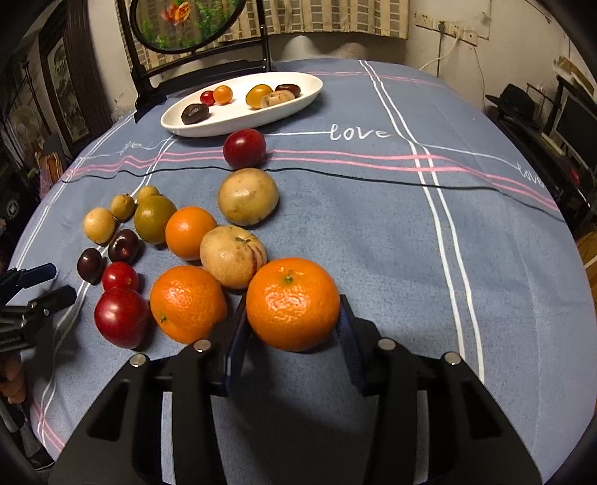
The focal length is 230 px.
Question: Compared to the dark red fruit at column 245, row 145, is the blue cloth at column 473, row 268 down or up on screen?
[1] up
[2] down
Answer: [2]

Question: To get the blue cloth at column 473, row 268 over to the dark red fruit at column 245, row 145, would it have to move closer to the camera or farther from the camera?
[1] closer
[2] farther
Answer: [2]

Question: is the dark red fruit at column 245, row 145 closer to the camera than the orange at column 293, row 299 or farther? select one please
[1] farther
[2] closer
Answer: [1]

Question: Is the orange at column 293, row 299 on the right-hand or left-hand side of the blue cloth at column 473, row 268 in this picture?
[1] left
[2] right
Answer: [1]

